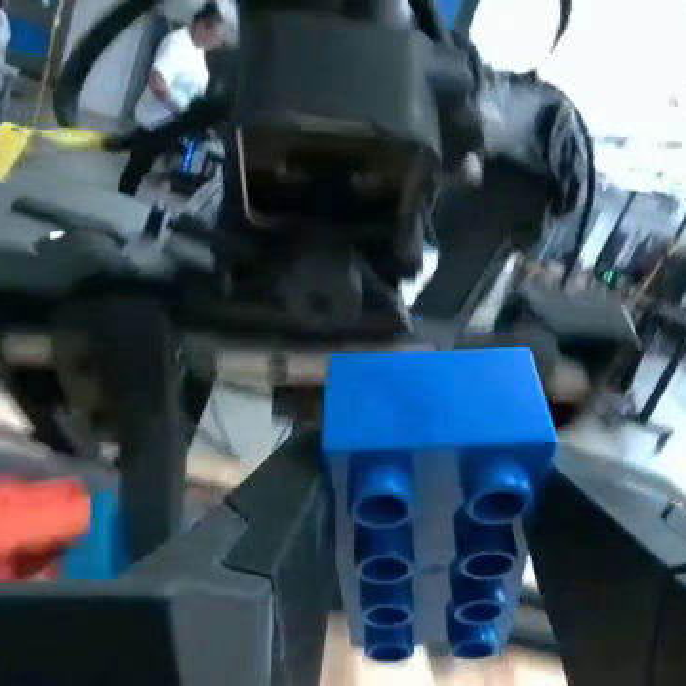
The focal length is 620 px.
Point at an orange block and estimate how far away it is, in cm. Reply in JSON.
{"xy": [29, 515], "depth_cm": 32.5}
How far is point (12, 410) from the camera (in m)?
0.52
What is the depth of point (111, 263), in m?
0.16
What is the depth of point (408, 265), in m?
0.18
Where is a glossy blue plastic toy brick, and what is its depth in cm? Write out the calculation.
Position in the image: (441, 437)
Edges: (336, 508), (532, 502)
Size in the image = √((532 - 336)² + (508 - 502)²) = 196 px
True size ≈ 2.8 cm
Distance from the camera = focal length · true size / size in the image = 620 · 2.8 / 196 = 8.9 cm
